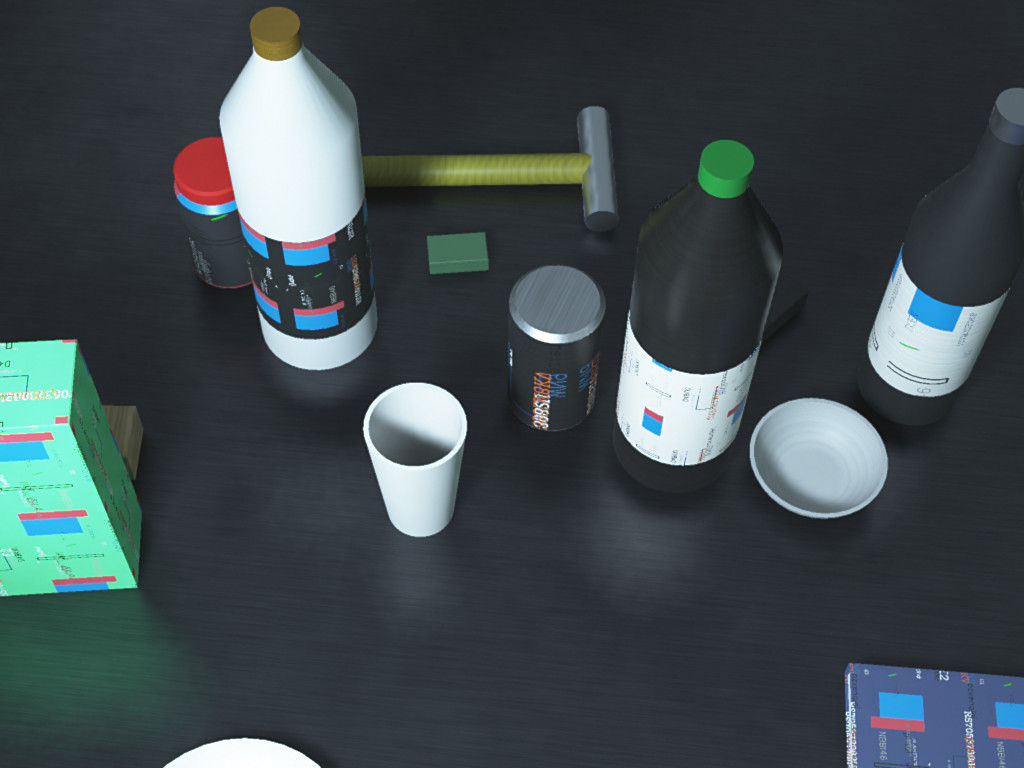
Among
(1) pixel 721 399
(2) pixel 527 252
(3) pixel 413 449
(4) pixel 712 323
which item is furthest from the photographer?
(2) pixel 527 252

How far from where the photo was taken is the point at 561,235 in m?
1.265

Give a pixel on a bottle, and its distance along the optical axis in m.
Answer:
[950,279], 1.028 m

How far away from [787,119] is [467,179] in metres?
0.281

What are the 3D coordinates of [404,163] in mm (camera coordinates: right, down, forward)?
(-86, -176, 1270)

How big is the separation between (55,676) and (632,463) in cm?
42.0

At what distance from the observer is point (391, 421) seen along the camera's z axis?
107.2 cm

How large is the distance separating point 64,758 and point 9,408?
25.3cm

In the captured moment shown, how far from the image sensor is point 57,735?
1.034m

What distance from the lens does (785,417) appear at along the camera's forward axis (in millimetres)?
1151

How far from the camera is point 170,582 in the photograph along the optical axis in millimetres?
1095

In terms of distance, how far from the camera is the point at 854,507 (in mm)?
1102

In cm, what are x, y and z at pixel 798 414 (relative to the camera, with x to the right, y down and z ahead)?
(20.8, 2.2, 115.4)

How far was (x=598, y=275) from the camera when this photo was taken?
1.244 meters

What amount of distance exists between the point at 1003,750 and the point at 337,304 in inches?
21.26

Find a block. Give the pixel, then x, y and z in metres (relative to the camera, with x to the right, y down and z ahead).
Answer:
(457, 253), at (-0.042, -0.102, 1.235)

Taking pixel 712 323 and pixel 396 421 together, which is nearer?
pixel 712 323

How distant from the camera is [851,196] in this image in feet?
4.235

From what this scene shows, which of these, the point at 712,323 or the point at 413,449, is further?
the point at 413,449
